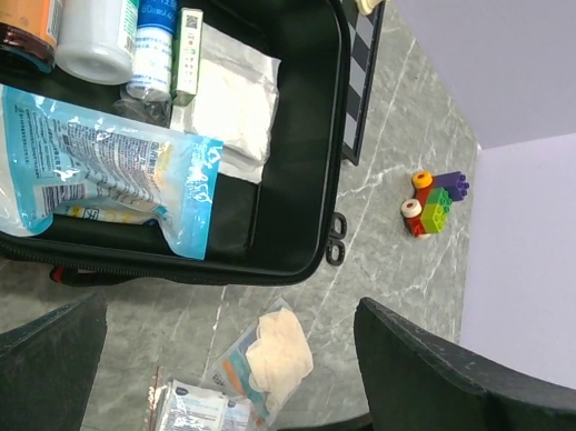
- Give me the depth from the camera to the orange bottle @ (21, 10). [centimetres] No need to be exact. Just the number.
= 22
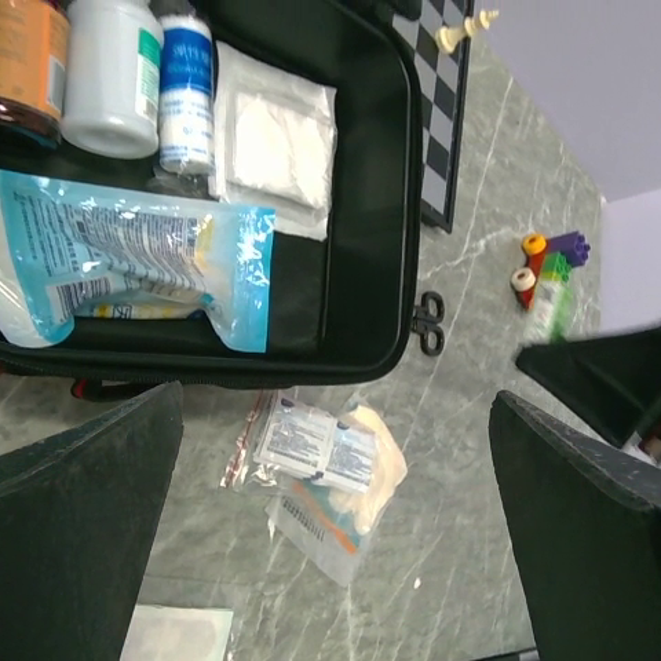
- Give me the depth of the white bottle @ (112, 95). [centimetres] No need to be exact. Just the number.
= 26
